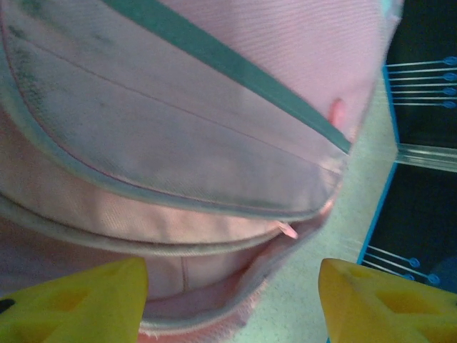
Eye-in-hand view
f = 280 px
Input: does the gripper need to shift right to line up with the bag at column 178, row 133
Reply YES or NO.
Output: NO.
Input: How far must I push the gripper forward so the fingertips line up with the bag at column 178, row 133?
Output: Roughly 1.2 inches ahead of the tips.
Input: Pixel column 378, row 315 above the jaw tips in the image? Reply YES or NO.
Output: NO.
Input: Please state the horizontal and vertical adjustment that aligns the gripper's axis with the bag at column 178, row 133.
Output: Shift 0.8 inches to the left and 1.5 inches up.
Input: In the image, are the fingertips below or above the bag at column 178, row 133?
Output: In the image, the fingertips are below the bag at column 178, row 133.
